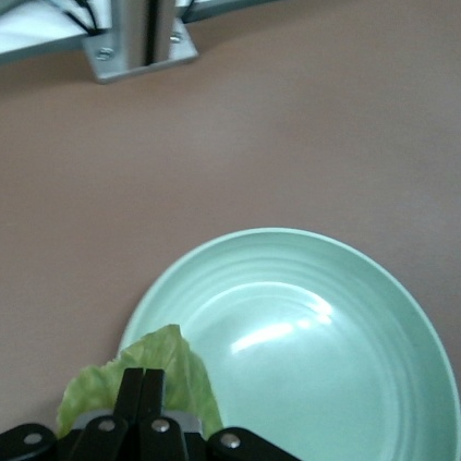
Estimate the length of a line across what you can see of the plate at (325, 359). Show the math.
True size ≈ 19.0 cm
Opposite edges: (165, 273), (460, 425)
Size in the image = √((460 − 165)² + (425 − 273)²) = 332 px
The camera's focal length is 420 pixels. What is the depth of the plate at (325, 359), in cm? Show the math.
Depth = focal length × true size / size in the image = 420 × 19.0 / 332 = 24.0 cm
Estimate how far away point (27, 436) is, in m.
0.11
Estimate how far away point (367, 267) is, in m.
0.27
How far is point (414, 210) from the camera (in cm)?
31.0
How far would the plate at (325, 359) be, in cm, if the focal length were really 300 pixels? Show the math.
Depth = focal length × true size / size in the image = 300 × 19.0 / 332 = 17.2 cm
